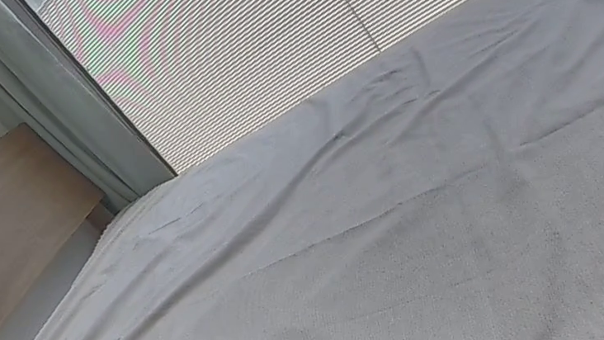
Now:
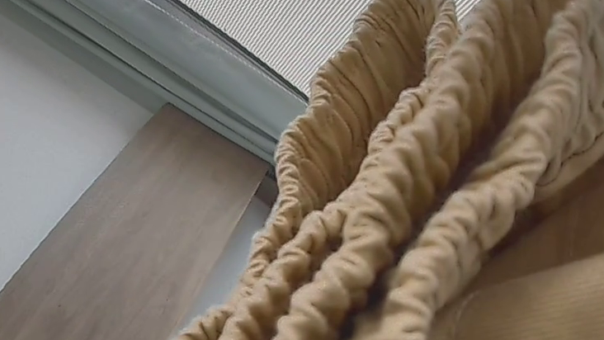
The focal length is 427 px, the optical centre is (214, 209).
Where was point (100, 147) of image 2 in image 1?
out of view
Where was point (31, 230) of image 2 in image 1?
out of view
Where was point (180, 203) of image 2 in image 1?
[19, 212]
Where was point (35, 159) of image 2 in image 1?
out of view
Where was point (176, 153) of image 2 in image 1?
[23, 168]
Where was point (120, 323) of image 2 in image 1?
out of view
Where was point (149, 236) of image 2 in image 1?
out of view
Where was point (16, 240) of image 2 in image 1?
out of view
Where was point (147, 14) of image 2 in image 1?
[23, 40]
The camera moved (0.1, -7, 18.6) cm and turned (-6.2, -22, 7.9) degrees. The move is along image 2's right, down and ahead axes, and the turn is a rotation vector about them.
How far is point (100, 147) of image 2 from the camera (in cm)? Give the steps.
Match in image 1: out of view, so can't triangulate
Estimated depth ≈ 125.5 cm
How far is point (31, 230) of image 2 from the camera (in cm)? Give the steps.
Match in image 1: out of view, so can't triangulate
Estimated depth ≈ 105.0 cm
